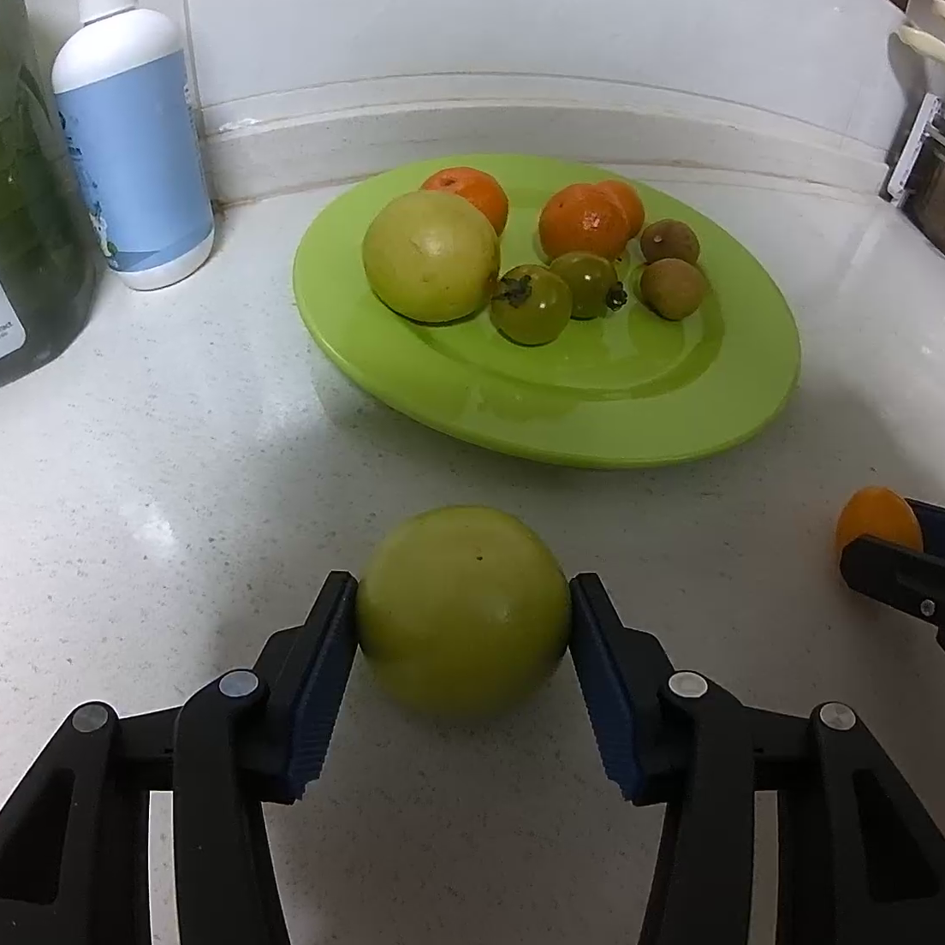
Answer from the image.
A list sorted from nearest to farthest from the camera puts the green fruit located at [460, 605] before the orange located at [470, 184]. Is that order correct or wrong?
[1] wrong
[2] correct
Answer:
2
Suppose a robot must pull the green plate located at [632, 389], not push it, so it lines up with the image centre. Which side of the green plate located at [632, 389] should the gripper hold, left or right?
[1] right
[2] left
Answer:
2
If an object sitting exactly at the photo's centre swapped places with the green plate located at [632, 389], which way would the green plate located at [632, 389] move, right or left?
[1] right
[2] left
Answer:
2
